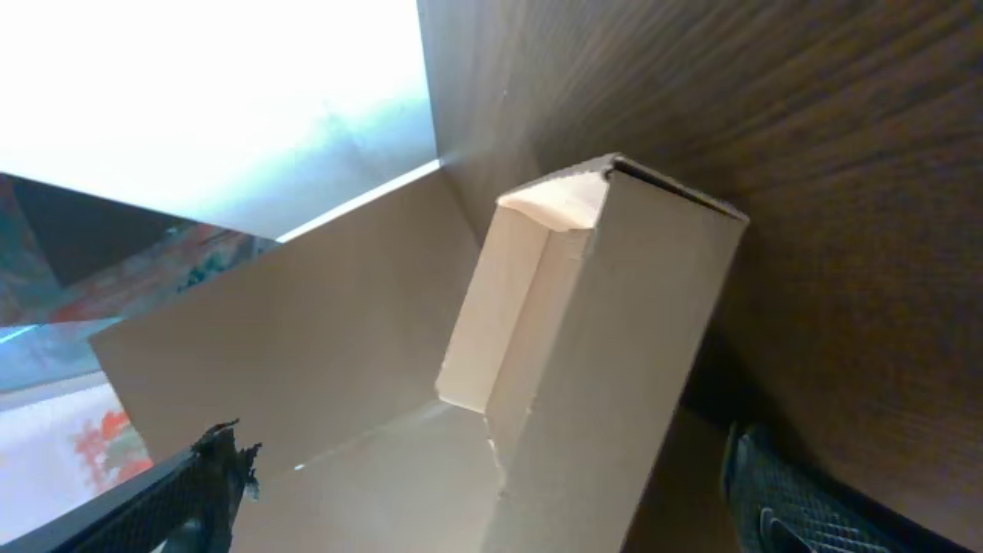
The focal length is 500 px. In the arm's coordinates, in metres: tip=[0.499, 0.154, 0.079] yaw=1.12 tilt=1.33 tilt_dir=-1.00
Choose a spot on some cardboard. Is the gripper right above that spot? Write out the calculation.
Cardboard: pixel (612, 243)
Spot straight below the gripper: (880, 264)
Offset right in the picture ≈ -0.029 m
Offset up in the picture ≈ -0.022 m (measured parallel to the ground, though from here the point appears above the landing spot)
Picture right, in the arm's axes = (cos(yaw), sin(yaw)) = (cos(1.12), sin(1.12)) = (0.436, 0.900)
Picture up, in the arm's axes = (-sin(yaw), cos(yaw)) = (-0.900, 0.436)
Move = offset right · picture right + offset up · picture up = -0.029 · (0.436, 0.900) + (-0.022) · (-0.900, 0.436) = (0.007, -0.036) m
Goal = tip + move = (0.499, 0.154) + (0.007, -0.036) = (0.506, 0.118) m
Distance to move = √(0.007² + (-0.036)²) = 0.037 m
Lined up (within 0.02 m)? 0.037 ≥ 0.02, so no
